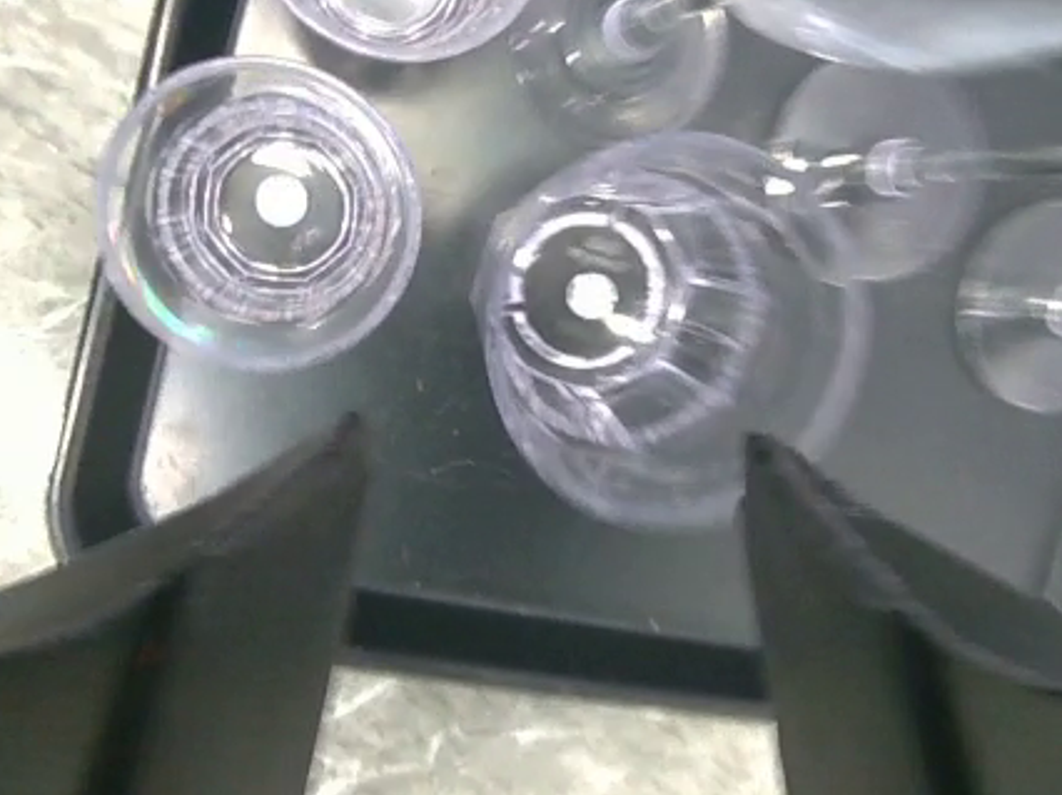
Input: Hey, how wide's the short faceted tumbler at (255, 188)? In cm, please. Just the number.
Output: 6.3
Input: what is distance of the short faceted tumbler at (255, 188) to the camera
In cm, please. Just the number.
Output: 26.1
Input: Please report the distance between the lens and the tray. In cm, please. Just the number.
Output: 29.7
